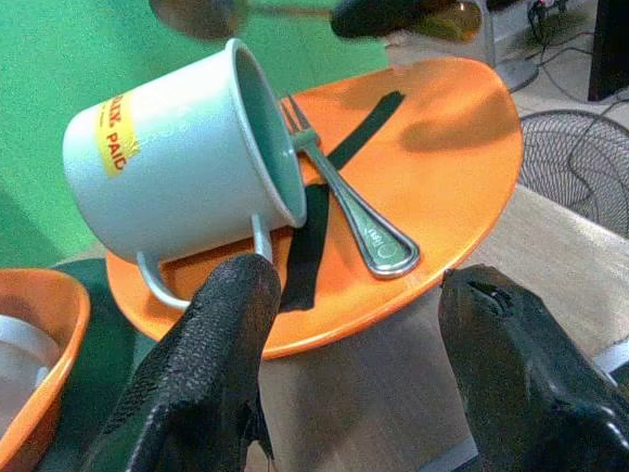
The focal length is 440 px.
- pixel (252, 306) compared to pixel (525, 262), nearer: pixel (252, 306)
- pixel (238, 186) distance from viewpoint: 16.3 centimeters
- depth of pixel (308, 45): 38.6 centimeters
